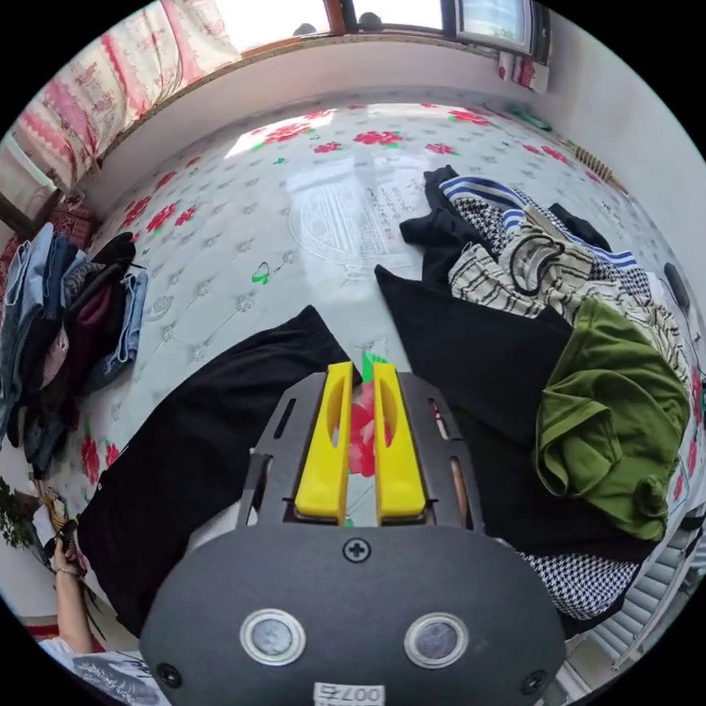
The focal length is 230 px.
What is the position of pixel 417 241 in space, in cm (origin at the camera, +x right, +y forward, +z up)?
(9.7, 32.1, 16.8)

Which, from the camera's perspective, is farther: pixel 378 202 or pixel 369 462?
pixel 378 202

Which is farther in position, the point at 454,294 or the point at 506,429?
the point at 454,294

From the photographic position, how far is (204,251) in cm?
39.1

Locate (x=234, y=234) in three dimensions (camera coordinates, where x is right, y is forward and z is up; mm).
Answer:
(-231, 392, 239)

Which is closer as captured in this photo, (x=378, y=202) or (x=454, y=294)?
(x=454, y=294)

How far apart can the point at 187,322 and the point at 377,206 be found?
1.278ft

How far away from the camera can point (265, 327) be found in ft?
1.017

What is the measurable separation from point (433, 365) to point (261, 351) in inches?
8.22

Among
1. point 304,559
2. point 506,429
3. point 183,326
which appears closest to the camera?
point 304,559

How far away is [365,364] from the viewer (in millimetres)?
278

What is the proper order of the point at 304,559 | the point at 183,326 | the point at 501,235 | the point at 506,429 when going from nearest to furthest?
the point at 304,559, the point at 506,429, the point at 501,235, the point at 183,326

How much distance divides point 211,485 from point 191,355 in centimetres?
19.9

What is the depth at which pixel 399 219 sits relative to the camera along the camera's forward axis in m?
0.355

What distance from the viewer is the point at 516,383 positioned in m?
0.200

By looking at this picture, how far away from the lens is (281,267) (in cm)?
34.4

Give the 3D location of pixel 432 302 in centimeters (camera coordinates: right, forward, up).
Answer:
(9.4, 26.3, 6.1)

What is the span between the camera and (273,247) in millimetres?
362

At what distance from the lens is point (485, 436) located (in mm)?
209

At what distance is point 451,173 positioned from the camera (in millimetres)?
354

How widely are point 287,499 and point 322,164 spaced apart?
0.629m

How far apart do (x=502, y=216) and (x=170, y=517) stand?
2.173 feet

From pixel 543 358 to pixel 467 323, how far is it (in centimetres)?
9.0
